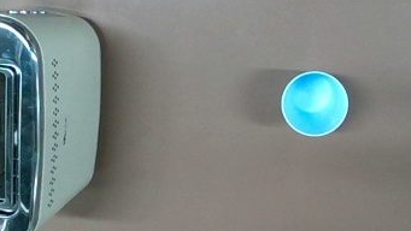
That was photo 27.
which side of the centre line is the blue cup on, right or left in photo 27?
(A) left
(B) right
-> (B)
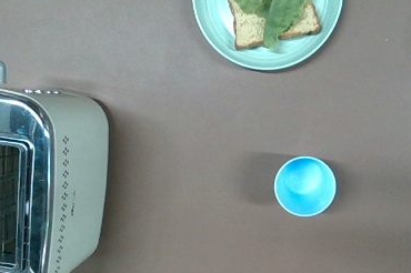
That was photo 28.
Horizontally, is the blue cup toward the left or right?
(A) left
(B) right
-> (B)
